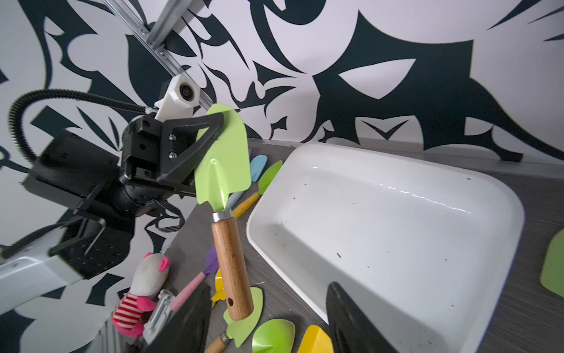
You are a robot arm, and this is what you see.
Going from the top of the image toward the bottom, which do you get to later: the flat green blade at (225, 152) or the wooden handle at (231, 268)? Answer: the wooden handle
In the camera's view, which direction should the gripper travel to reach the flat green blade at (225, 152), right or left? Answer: left
